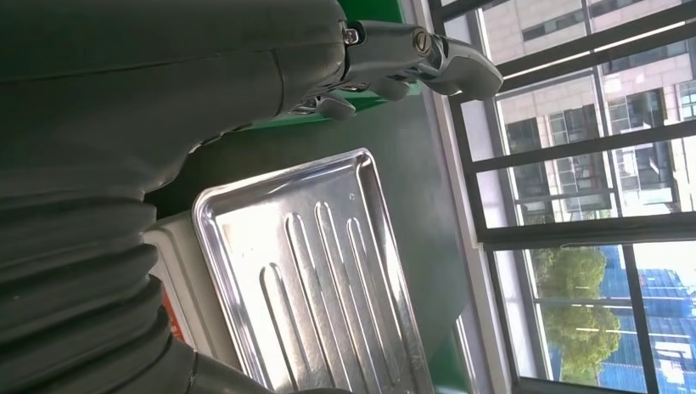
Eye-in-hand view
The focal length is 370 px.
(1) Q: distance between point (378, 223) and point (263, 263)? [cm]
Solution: 15.2
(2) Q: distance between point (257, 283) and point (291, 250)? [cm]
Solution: 3.9
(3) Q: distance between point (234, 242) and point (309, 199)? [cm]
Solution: 8.1
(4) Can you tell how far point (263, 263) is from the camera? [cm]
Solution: 25.4
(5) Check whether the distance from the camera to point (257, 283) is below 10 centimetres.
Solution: Nope.
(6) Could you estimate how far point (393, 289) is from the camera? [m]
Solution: 0.392
